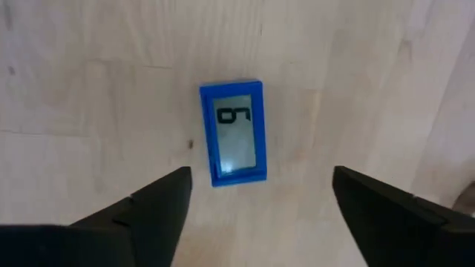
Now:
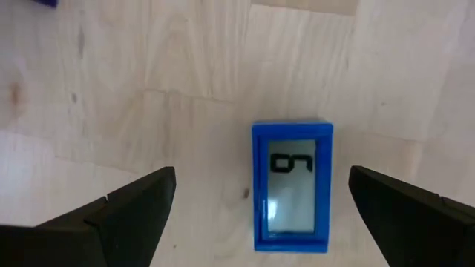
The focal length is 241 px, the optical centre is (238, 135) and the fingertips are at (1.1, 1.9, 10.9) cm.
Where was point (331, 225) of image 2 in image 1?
[267, 158]
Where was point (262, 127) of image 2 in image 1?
[208, 88]
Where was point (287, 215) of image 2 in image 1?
[234, 156]
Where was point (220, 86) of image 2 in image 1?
[157, 53]
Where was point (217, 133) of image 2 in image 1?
[160, 95]
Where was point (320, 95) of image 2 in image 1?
[243, 57]
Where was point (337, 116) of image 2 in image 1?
[258, 74]
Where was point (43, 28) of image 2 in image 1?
out of view
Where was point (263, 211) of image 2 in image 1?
[216, 155]
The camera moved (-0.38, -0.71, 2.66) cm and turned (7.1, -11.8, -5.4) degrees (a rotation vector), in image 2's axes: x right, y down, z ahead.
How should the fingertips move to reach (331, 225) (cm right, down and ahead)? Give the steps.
Same point in image 1: (267, 158)
Lens distortion: small
With the camera's turn undone = (267, 158) rotated by (-7.1, 11.8, 5.4) degrees = (317, 196)
Disparity in y = 196 - 225 = -29 px
Pixels from centre = 196 - 135 = 61 px
Depth = (focal length * move down - pixels from centre * move ahead) / disparity = (241 * (-0.71) - 61 * 2.66) / (-29) = (-171.11 - 162.26) / (-29) = -333.37 / (-29) = 11.5 cm
Right of the camera = (x - centre x) * depth / focal length = (331 - 238) * 11.5 / 241 = 4.4 cm
Down from the camera = (y - centre y) * depth / focal length = (225 - 135) * 11.5 / 241 = 4.3 cm
From the fingertips = (right, down, depth) - fingertips = (4.4, 4.3, 11.5) - (1.1, 1.9, 10.9) = (3.3, 2.4, 0.6) cm
Would the fingertips close on that exact spot? no
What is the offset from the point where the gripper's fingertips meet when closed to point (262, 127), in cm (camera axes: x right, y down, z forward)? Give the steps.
Same point in image 1: (208, 88)
Lens distortion: small
With the camera's turn undone = (208, 88) rotated by (-7.1, 11.8, 5.4) degrees = (261, 118)
Disparity in y = 118 - 127 = -9 px, too small to triangulate
Estimated depth: about 11.0 cm
Right of the camera = (x - centre x) * depth / focal length = (262 - 238) * 11.0 / 241 = 1.1 cm
Down from the camera = (y - centre y) * depth / focal length = (127 - 135) * 11.0 / 241 = -0.4 cm
From the fingertips = (right, down, depth) - fingertips = (1.1, -0.4, 11.0) - (1.1, 1.9, 10.9) = (0.0, -2.3, 0.1) cm
Would the fingertips close on that exact spot? no
